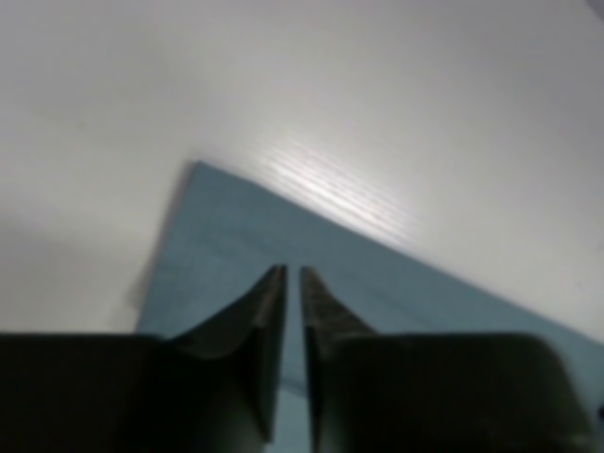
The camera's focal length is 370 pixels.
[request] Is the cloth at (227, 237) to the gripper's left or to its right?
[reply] left
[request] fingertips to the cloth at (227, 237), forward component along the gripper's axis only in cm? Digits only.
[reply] 8.3
